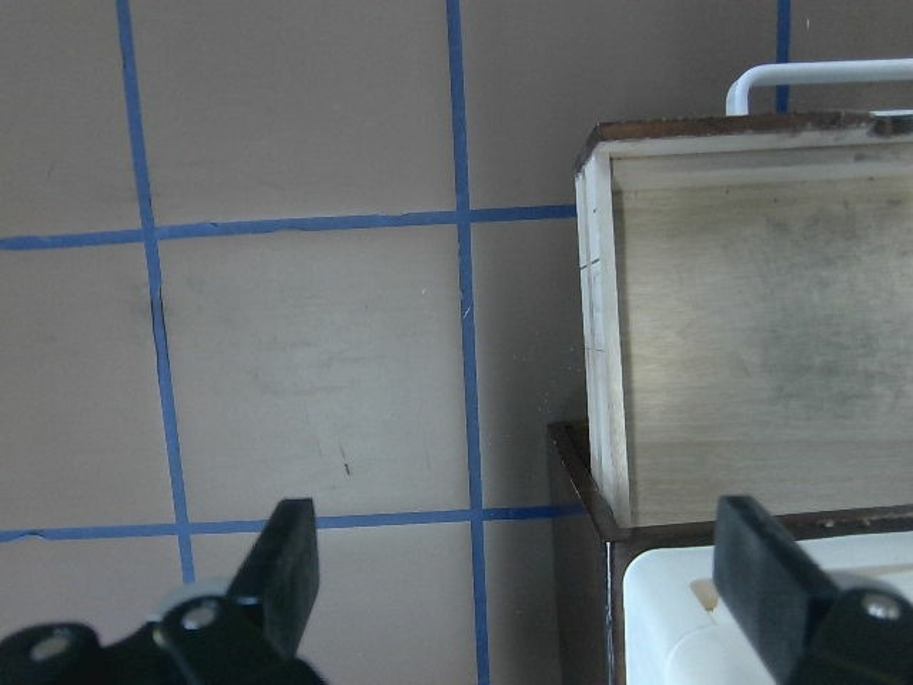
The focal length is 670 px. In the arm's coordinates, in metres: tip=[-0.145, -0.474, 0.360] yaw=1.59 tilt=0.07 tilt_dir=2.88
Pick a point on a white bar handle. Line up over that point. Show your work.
White bar handle: at (866, 70)
Where the gripper would land: (484, 326)
Error right in the picture: about 0.207 m
Error up in the picture: about 0.152 m
Picture right, in the arm's axes = (cos(yaw), sin(yaw)) = (cos(1.59), sin(1.59)) = (-0.019, 1.000)
Picture up, in the arm's axes = (-sin(yaw), cos(yaw)) = (-1.000, -0.019)
Move = error right * picture right + error up * picture up = 0.207 * (-0.019, 1.000) + 0.152 * (-1.000, -0.019) = (-0.156, 0.204) m
New position = tip + move = (-0.145, -0.474) + (-0.156, 0.204) = (-0.301, -0.270) m
Distance to move = sqrt((-0.156)^2 + 0.204^2) = 0.257 m
Lined up before the move (within 0.02 m)? 0.257 >= 0.02, so no
